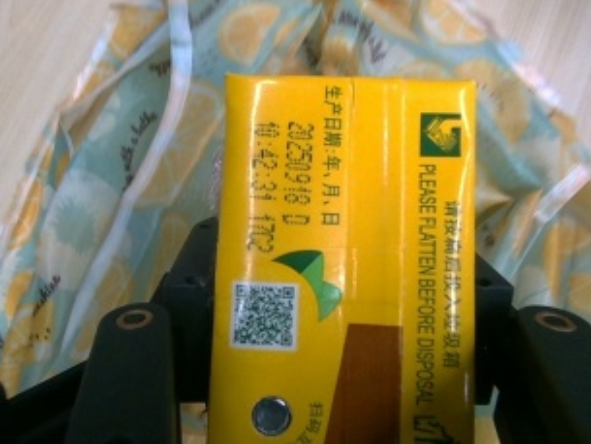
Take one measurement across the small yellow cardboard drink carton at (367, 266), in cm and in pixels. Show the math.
Physical size ~ 4.3 cm
Opposite edges: (218, 264), (472, 268)
Size in the image = sqrt((472 - 218)**2 + (268 - 264)**2) = 254 px
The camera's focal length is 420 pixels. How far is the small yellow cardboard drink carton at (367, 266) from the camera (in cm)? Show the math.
Depth = focal length * physical size / size in the image = 420 * 4.3 / 254 = 7.1 cm
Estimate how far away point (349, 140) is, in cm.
7.1
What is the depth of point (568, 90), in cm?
23.9
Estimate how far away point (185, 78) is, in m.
0.16
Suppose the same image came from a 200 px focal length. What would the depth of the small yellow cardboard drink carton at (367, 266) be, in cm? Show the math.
Depth = focal length * physical size / size in the image = 200 * 4.3 / 254 = 3.4 cm
